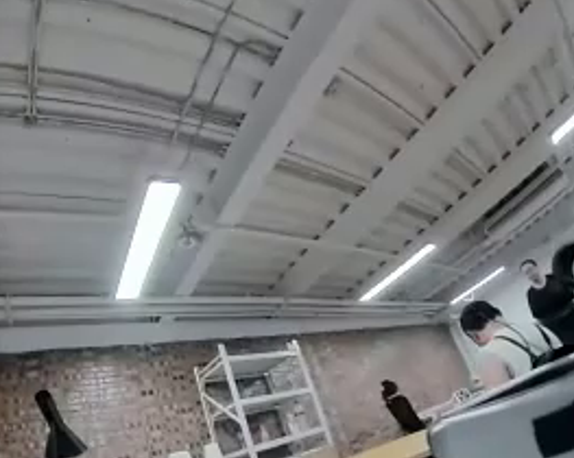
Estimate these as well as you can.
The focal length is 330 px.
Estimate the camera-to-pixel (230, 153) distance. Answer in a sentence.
Relative to the camera, pixel (230, 153) sits at a depth of 257 centimetres.
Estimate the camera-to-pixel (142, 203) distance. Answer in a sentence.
Relative to the camera, pixel (142, 203) sits at a depth of 186 centimetres.
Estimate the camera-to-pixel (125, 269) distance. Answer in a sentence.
Relative to the camera, pixel (125, 269) sits at a depth of 218 centimetres.
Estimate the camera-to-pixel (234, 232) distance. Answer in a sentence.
Relative to the camera, pixel (234, 232) sits at a depth of 289 centimetres.
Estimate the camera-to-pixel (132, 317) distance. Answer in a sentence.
Relative to the camera, pixel (132, 317) sits at a depth of 310 centimetres.
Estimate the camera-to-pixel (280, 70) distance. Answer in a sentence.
Relative to the camera, pixel (280, 70) sits at a depth of 222 centimetres.
